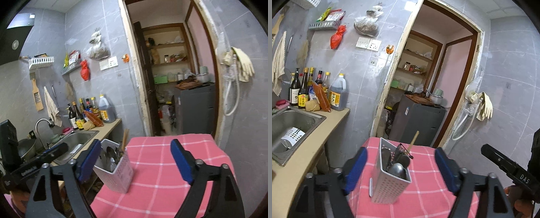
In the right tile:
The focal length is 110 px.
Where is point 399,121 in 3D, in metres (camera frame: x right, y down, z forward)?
(-0.094, 0.175, 1.529)

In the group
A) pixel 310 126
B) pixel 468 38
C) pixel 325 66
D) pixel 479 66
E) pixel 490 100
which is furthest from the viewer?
pixel 468 38

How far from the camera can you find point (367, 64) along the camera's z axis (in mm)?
701

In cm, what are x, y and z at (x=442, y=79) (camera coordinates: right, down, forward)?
(62.4, -51.9, 177.4)

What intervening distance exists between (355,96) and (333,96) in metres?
0.166

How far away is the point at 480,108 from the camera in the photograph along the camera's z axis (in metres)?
0.792

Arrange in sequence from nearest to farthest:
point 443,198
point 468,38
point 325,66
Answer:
point 443,198 → point 325,66 → point 468,38

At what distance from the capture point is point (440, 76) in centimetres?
183.7

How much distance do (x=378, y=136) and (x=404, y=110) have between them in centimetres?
74.9

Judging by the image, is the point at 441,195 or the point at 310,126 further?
the point at 310,126

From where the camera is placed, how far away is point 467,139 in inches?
36.06

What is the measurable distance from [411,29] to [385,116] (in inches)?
68.43

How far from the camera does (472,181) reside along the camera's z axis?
0.065 metres

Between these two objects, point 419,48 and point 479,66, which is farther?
point 419,48

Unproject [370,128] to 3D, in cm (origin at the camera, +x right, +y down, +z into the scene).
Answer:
(-28.3, 15.6, 85.0)

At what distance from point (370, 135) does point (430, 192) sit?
2.249 ft

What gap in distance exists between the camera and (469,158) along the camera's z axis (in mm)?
818

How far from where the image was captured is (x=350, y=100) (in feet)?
2.450

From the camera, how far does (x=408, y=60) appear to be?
2064mm

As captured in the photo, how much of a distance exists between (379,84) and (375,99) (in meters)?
0.116

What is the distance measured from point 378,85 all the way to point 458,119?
78.6cm

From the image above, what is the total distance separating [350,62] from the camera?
0.667m

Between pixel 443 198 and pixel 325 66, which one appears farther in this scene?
pixel 325 66
